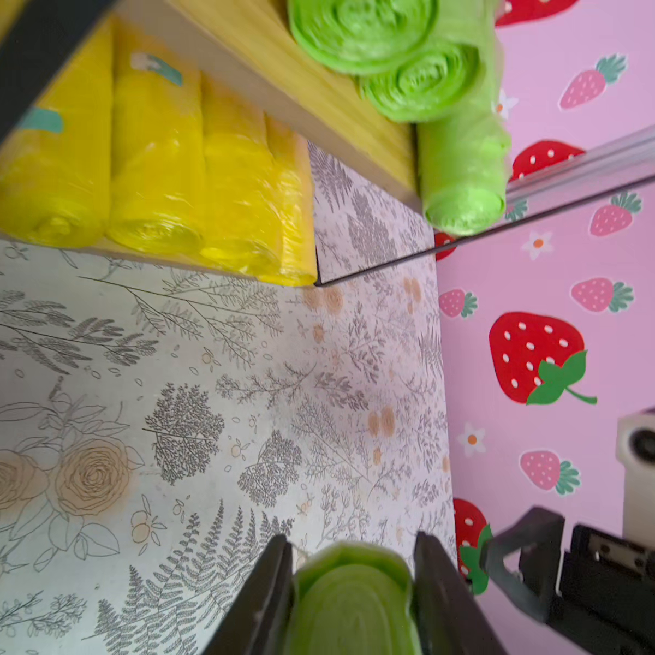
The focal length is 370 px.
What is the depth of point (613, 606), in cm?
22.4
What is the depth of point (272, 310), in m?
0.34
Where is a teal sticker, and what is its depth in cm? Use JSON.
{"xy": [144, 62], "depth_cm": 20.9}
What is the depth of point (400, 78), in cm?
16.0
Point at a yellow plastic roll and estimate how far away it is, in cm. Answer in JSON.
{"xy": [155, 148], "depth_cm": 20.3}
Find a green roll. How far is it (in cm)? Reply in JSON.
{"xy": [363, 37], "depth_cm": 12.9}
